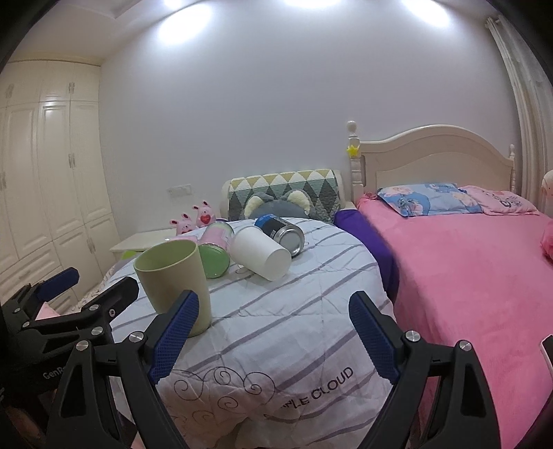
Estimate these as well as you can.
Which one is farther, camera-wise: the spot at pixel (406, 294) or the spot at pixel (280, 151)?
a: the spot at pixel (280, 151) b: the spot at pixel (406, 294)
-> a
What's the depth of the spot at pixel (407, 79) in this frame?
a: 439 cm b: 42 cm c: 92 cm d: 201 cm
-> c
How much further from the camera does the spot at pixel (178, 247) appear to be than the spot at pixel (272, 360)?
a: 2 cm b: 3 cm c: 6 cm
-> c
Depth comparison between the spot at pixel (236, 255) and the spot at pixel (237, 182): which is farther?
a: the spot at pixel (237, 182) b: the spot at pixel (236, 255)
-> a
